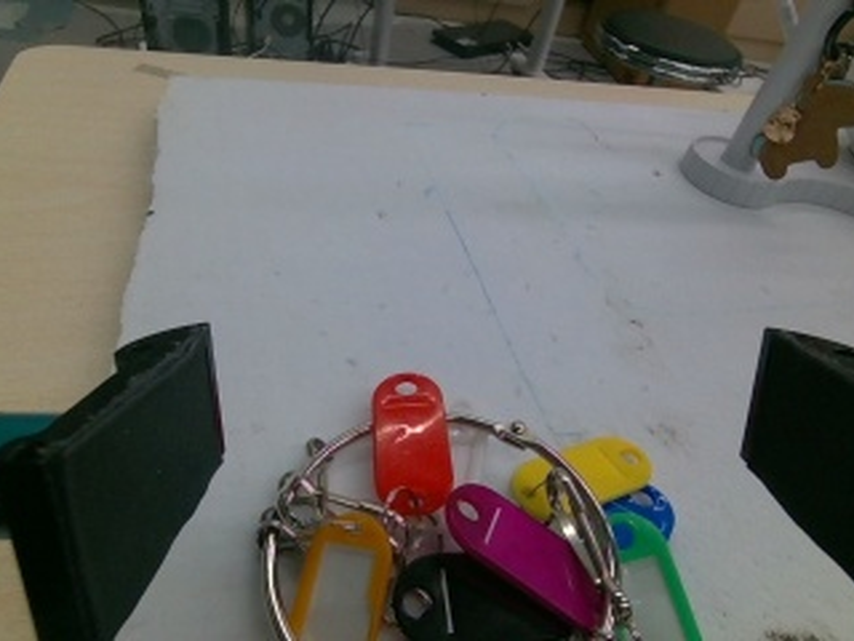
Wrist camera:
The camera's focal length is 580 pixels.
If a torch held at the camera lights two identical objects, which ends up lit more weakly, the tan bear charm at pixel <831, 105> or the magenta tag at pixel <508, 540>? the tan bear charm
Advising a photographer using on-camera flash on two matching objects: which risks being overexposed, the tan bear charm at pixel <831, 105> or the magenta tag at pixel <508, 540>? the magenta tag
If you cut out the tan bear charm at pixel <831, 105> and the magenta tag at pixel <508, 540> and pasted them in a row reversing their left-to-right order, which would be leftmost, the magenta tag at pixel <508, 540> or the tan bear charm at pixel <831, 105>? the tan bear charm
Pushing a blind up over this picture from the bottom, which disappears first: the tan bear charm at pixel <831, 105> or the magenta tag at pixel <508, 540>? the magenta tag
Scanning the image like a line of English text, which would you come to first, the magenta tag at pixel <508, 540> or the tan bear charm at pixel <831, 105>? the magenta tag
